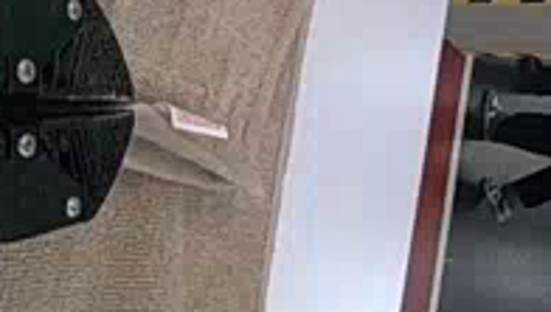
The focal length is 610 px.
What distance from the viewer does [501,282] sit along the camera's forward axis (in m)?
4.031

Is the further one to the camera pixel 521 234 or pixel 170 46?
pixel 521 234

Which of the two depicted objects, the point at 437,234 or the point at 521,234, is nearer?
the point at 437,234

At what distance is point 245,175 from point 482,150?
10.959ft

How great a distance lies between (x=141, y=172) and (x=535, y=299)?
17.473ft

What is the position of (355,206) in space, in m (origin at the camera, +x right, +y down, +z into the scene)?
(0.055, 0.034, 0.412)

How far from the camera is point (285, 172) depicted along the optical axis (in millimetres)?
334

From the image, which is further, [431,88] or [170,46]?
[431,88]

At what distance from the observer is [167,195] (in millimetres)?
263

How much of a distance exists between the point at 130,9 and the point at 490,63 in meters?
3.400

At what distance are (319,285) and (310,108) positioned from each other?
112mm

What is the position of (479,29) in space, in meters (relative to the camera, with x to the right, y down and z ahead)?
(0.839, -0.520, 2.412)

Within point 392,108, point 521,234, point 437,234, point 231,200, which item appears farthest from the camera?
point 521,234

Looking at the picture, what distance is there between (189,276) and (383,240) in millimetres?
209

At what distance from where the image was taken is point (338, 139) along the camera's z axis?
0.385 metres

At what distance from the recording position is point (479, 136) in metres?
3.332

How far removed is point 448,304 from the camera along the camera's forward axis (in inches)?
125.86

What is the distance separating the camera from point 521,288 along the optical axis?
449.1 cm

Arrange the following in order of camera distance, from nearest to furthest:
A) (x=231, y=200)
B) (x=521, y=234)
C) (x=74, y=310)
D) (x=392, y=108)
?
1. (x=74, y=310)
2. (x=231, y=200)
3. (x=392, y=108)
4. (x=521, y=234)

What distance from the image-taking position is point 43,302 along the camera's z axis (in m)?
0.228

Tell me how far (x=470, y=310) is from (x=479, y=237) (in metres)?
0.426

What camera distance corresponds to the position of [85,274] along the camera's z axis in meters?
0.239

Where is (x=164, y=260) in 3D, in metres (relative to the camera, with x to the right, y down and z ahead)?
(-0.045, 0.042, 0.261)
